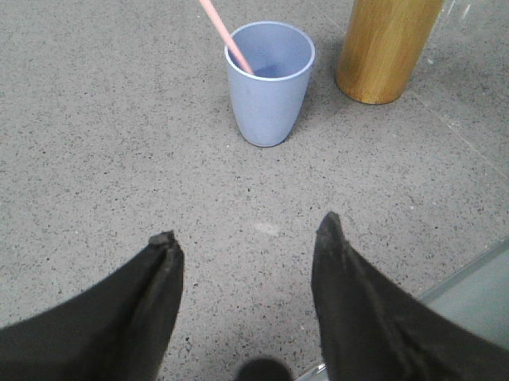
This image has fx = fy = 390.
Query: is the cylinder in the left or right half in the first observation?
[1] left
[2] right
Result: [2] right
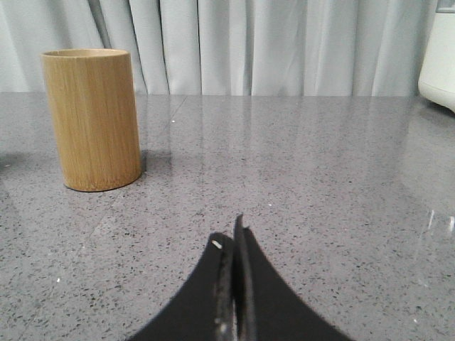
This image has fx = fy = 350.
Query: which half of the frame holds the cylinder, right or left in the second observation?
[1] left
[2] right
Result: [1] left
